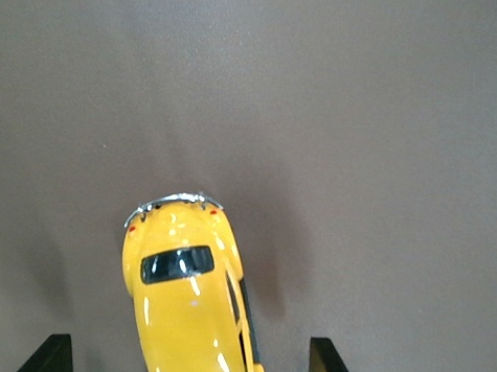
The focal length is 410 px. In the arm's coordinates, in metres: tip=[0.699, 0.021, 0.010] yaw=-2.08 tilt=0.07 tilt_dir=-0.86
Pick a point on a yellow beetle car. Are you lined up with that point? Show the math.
Yellow beetle car: at (195, 326)
Going straight down, the gripper lands at: (194, 346)
Gap right in the image ≈ 0.002 m
Gap up in the image ≈ 0.016 m
Image right, in the arm's axes = (cos(yaw), sin(yaw)) = (cos(-2.08), sin(-2.08)) = (-0.487, -0.873)
Image up, in the arm's axes = (-sin(yaw), cos(yaw)) = (0.873, -0.487)
Move = gap right · image right + gap up · image up = 0.002 · (-0.487, -0.873) + 0.016 · (0.873, -0.487) = (0.013, -0.010) m
Target = tip + move = (0.699, 0.021) + (0.013, -0.010) = (0.712, 0.011) m
Length of the move = √(0.013² + (-0.010)²) = 0.016 m
Lined up (within 0.02 m)? 0.016 < 0.02, so yes
